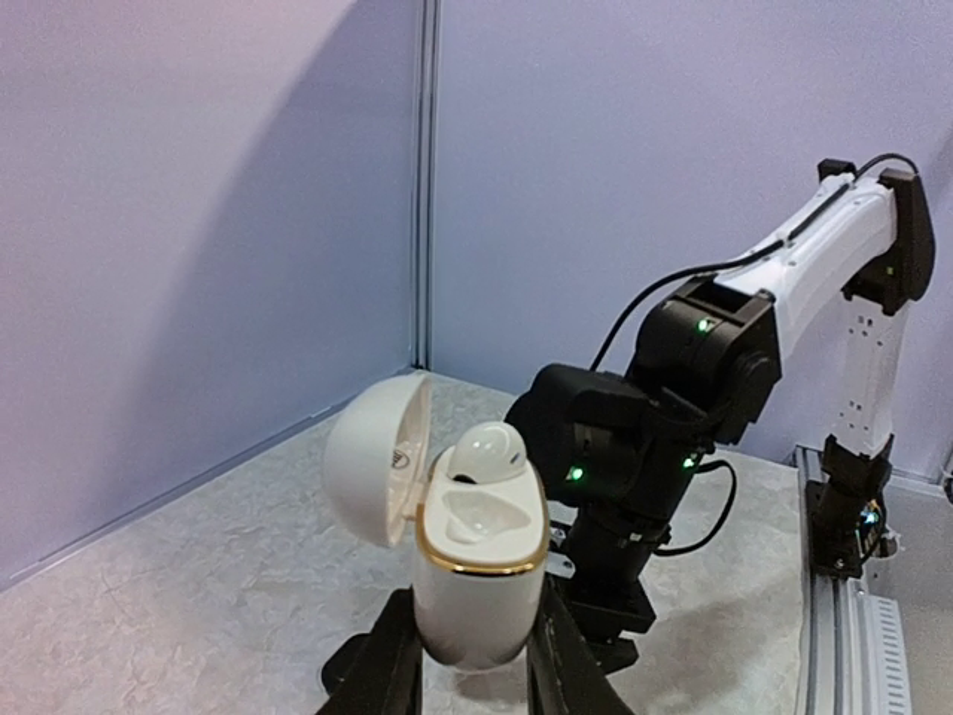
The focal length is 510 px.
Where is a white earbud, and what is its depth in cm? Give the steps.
Position in the image: (487, 455)
Opposite edges: (453, 452), (524, 452)
Size in pixels = 524 - 453 = 71 px
True size ≈ 1.3 cm
Depth = focal length * true size / size in pixels = 510 * 1.3 / 71 = 9.3 cm
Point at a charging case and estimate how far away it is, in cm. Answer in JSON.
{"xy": [481, 535], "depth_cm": 7.5}
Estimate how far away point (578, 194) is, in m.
0.80
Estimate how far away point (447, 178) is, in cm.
90.8
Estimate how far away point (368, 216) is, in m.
0.83
